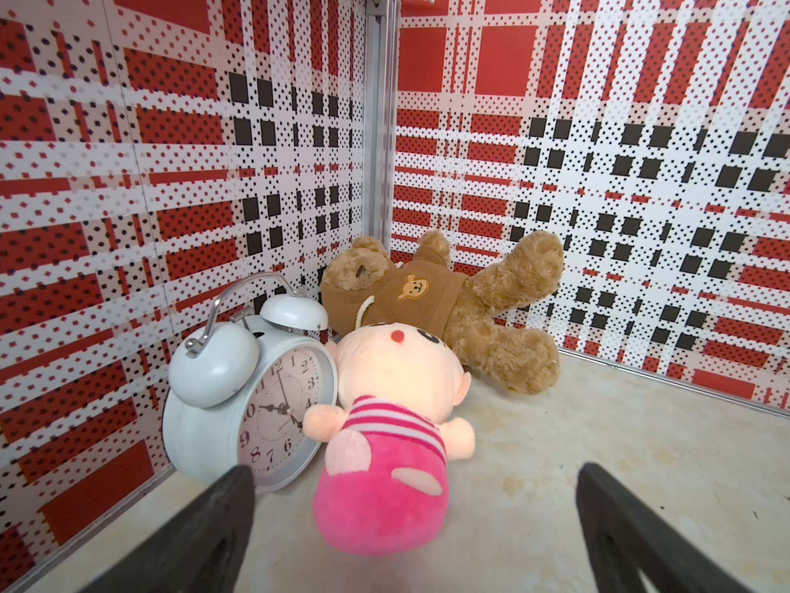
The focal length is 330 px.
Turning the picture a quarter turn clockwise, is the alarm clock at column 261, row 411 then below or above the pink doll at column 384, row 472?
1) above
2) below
1) above
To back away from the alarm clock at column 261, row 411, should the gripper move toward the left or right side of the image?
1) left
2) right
2) right
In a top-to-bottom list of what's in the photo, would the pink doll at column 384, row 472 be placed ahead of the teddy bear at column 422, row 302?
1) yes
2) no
2) no
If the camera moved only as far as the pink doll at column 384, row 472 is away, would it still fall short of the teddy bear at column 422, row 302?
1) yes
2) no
1) yes
